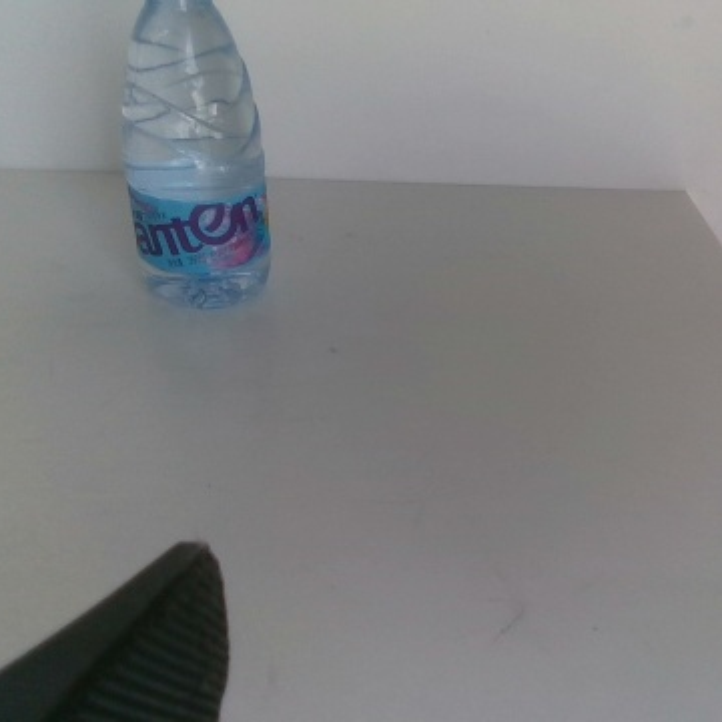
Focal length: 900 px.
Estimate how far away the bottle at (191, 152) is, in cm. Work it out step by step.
Physical size: about 6.5 cm
Endpoints: (124, 161), (259, 144)
Size in pixels = sqrt((259 - 124)^2 + (161 - 144)^2) = 136 px
Depth = focal length * physical size / size in pixels = 900 * 6.5 / 136 = 43.0 cm
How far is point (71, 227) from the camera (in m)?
0.560
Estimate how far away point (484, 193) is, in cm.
64.8
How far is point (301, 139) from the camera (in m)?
0.618
